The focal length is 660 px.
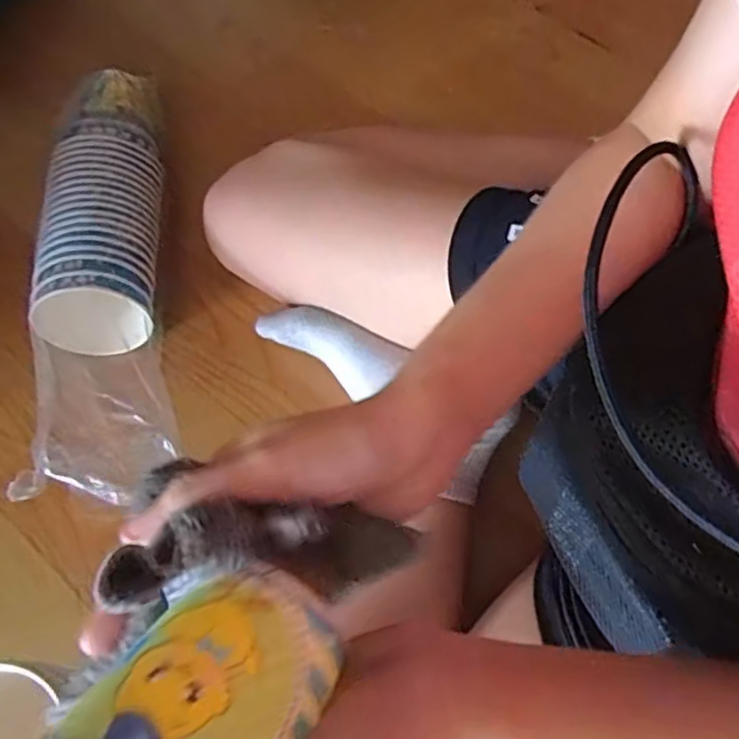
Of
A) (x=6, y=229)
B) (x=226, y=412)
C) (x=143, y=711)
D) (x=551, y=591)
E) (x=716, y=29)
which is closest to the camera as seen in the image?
(x=143, y=711)

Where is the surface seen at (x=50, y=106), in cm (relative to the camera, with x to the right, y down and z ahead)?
(-34.9, -28.9, 75.7)

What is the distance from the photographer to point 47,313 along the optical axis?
21.01 inches

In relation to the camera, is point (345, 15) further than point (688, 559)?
Yes

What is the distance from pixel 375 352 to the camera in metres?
0.498

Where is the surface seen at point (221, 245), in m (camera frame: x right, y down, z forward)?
(-0.116, -0.098, 0.539)

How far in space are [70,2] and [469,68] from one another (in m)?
0.459

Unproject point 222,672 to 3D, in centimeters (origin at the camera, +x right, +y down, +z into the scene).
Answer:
(-4.2, 8.8, 19.4)

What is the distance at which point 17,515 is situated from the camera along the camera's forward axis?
1.686 ft

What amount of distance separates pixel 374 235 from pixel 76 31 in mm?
517

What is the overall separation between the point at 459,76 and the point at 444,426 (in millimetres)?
596

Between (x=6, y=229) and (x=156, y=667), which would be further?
(x=6, y=229)

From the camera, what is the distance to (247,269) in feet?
1.722

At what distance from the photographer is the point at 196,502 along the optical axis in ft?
0.755

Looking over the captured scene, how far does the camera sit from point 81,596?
483mm

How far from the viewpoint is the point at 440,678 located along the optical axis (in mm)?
220

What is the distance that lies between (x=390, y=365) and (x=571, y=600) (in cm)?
21.1

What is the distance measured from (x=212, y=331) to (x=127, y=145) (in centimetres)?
18.1

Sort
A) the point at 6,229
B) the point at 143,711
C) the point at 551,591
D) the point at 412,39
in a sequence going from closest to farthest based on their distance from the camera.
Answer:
1. the point at 143,711
2. the point at 551,591
3. the point at 6,229
4. the point at 412,39

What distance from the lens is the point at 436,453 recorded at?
261 millimetres

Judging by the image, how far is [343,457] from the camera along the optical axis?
0.243 metres

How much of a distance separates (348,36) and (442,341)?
64.6cm

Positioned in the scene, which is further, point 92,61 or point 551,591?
point 92,61
